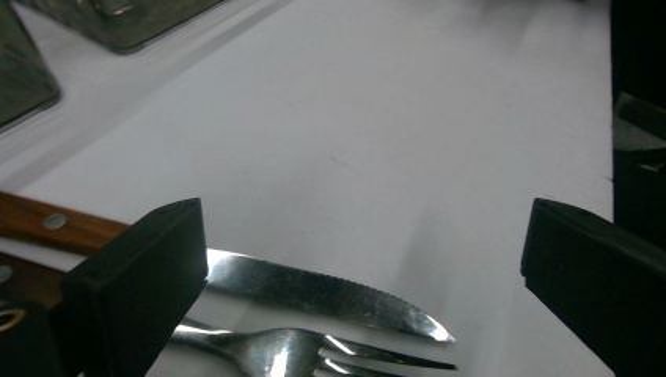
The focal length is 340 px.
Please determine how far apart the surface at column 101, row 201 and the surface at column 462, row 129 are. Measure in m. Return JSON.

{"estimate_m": 0.179}

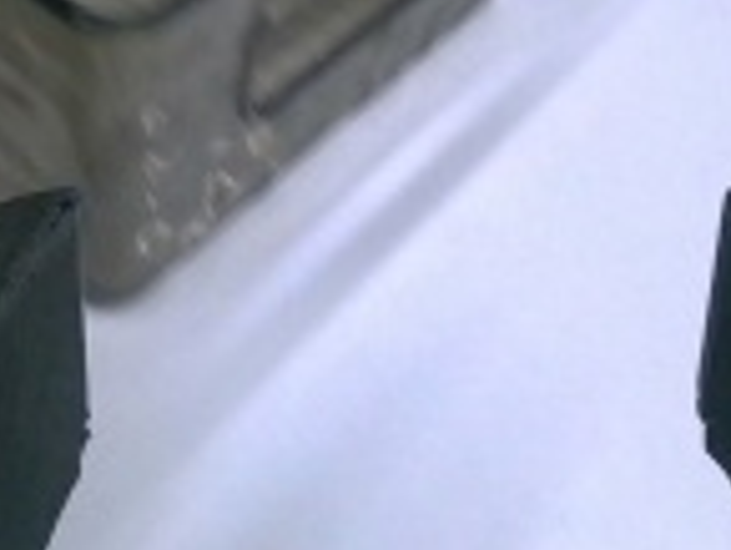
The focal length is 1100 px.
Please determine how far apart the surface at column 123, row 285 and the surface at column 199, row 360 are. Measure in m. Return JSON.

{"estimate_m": 0.021}

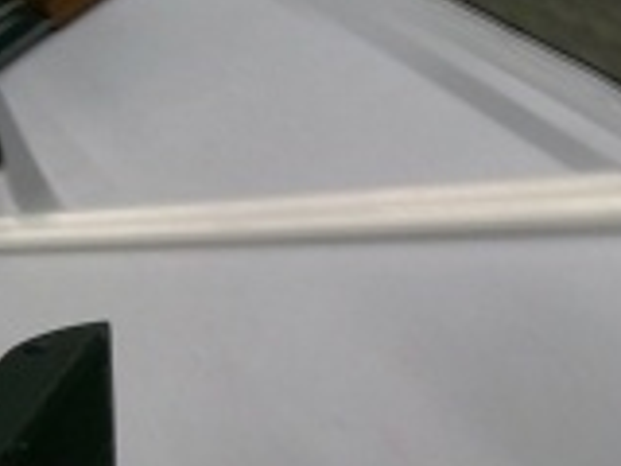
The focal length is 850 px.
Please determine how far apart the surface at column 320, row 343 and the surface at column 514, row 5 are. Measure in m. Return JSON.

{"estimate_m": 0.122}

